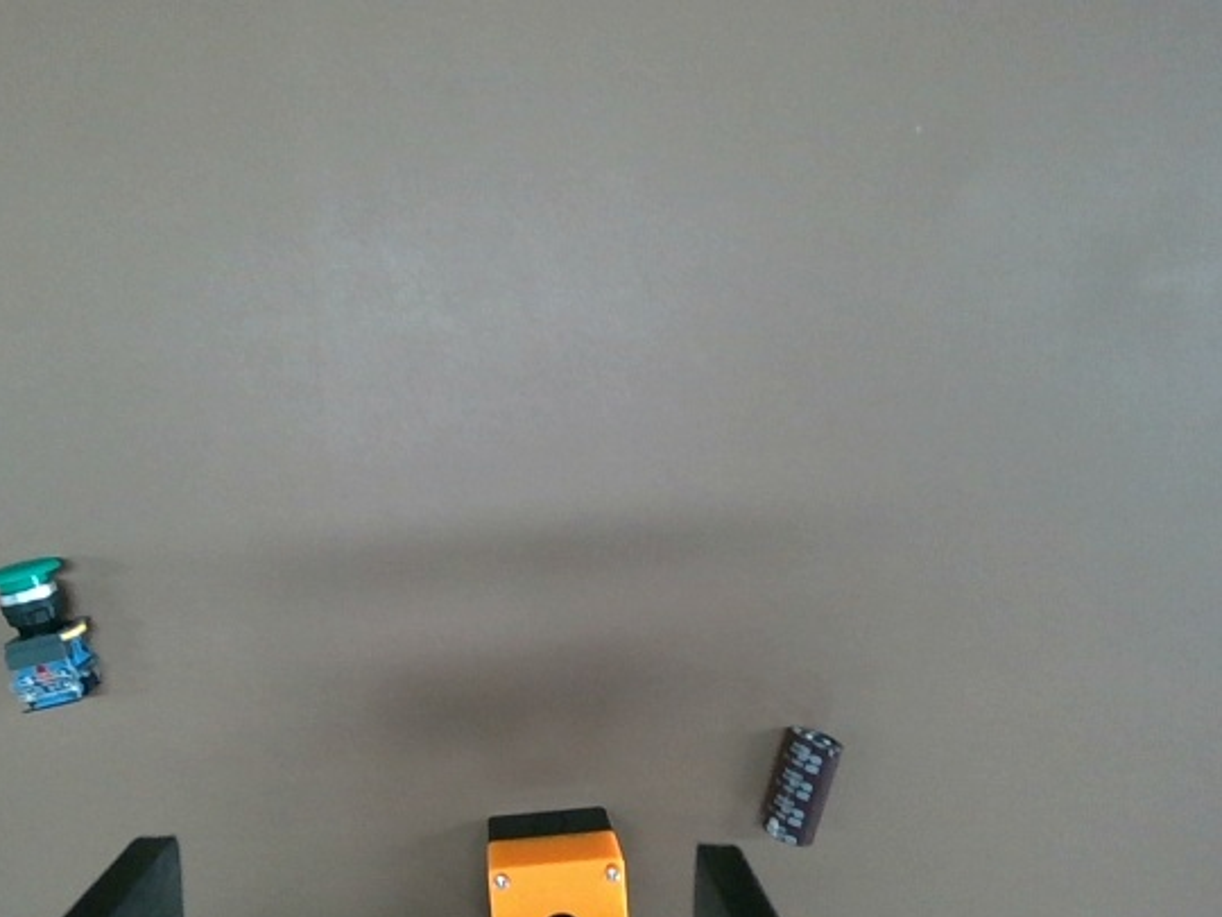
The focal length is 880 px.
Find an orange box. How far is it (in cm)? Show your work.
Pixel: (555, 861)
Edge pixels: (492, 910), (625, 899)
Apparent size = √((625 - 492)² + (910 - 899)²) = 133 px
Real size ≈ 7.1 cm
Distance = focal length · real size / apparent size = 880 · 7.1 / 133 = 47.0 cm
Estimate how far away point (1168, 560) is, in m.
0.507
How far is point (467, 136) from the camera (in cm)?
45.8
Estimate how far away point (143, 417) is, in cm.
47.5
